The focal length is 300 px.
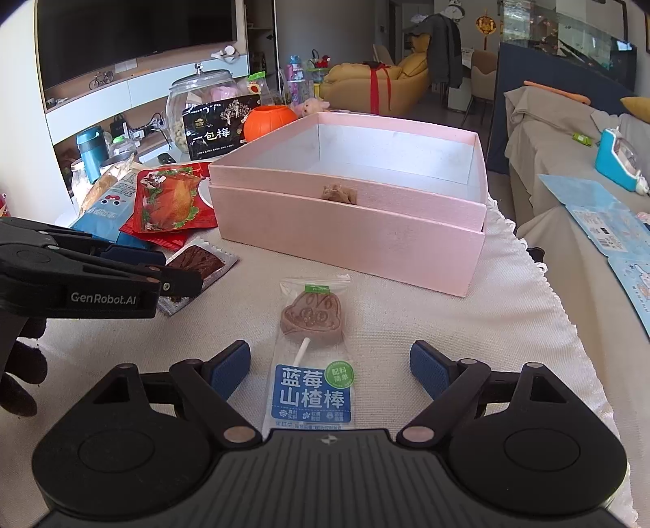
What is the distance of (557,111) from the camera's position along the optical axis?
1.081 meters

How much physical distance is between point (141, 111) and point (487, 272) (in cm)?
235.1

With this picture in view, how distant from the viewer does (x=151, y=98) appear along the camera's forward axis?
147.2 centimetres

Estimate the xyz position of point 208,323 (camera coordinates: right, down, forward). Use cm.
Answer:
(-7.4, 3.0, 17.5)

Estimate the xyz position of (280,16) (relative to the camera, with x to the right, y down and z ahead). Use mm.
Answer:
(-499, -2626, 2217)

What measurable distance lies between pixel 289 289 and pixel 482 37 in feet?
19.023

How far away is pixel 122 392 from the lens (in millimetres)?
68

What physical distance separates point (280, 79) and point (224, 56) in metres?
0.797

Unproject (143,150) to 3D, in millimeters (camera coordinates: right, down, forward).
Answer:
(-1220, -810, 1596)

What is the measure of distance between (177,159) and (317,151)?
2.194 ft

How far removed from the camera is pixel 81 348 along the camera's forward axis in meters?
0.154

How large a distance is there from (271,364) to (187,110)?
0.834m

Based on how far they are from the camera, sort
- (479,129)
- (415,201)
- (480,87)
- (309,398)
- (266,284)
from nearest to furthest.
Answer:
(309,398) → (415,201) → (266,284) → (480,87) → (479,129)

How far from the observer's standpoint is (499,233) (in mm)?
234

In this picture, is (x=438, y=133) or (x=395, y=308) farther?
(x=438, y=133)

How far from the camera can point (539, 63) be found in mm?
1092

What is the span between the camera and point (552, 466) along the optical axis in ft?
0.120

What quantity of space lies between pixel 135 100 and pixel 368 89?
4.819 ft

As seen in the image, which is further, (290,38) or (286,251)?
(290,38)

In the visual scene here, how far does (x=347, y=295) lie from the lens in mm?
188

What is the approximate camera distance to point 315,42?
116.47 inches

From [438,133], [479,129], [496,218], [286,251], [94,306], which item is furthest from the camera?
[479,129]

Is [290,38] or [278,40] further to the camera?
[290,38]
